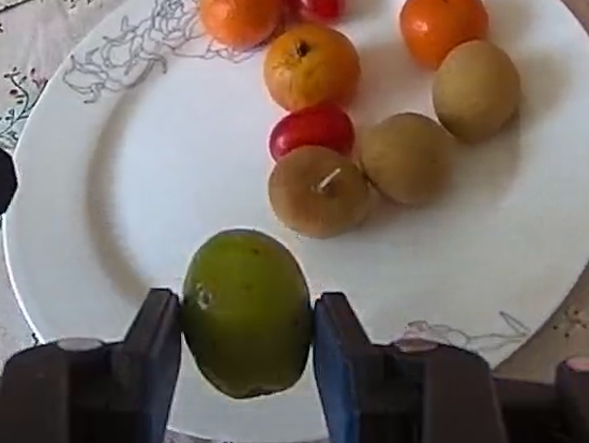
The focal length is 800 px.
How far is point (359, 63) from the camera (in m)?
0.26
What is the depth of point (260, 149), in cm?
26.8
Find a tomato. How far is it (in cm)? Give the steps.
Location: (320, 123)
Edges: (271, 134), (353, 128)
Size in pixels = sqrt((353 - 271)^2 + (134 - 128)^2) = 82 px
True size ≈ 2.6 cm
Depth = focal length * true size / size in pixels = 800 * 2.6 / 82 = 25.4 cm
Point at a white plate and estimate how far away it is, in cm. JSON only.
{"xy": [142, 152], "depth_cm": 28.1}
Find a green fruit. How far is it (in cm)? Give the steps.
Location: (243, 293)
Edges: (246, 230), (246, 397)
Size in pixels = 397 - 230 = 167 px
True size ≈ 3.0 cm
Depth = focal length * true size / size in pixels = 800 * 3.0 / 167 = 14.4 cm
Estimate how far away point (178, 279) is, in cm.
24.3
